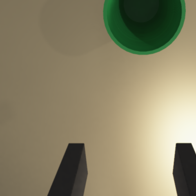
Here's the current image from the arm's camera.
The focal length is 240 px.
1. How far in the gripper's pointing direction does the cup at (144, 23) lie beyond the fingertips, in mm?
Around 189mm
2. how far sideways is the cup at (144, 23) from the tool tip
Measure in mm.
Right: 17mm
